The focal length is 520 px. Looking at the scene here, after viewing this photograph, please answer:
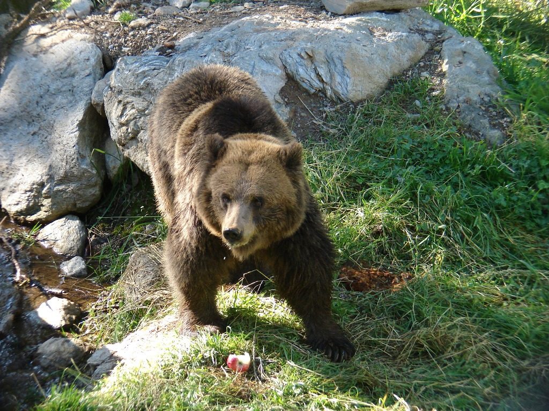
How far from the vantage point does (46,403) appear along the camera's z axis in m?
3.45

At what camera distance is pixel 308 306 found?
13.3 feet

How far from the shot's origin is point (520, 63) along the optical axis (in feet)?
21.3

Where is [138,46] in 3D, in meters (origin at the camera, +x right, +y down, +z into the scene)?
(-1.85, -2.15, 7.02)

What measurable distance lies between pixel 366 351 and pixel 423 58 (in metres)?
4.17

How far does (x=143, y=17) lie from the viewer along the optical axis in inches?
295

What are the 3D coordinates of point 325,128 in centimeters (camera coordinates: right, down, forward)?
(61, -92, 615)

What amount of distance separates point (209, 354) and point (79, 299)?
232cm

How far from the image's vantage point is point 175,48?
673cm

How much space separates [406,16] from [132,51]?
12.3 feet

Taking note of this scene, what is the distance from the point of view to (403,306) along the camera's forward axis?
14.6ft

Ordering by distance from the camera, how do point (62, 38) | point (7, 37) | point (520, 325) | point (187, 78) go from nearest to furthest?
point (7, 37) → point (520, 325) → point (187, 78) → point (62, 38)

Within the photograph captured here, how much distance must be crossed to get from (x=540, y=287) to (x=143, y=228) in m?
4.26

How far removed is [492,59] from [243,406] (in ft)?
17.7

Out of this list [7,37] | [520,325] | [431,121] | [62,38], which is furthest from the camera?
[62,38]

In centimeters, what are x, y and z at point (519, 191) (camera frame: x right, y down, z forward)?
(248, -14, 525)

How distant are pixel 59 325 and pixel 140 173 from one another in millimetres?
2323

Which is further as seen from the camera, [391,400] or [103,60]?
[103,60]

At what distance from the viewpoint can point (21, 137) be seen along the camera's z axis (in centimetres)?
653

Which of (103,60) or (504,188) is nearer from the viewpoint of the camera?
(504,188)

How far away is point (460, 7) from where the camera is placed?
7.58 m

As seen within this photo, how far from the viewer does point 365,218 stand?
5.24 meters
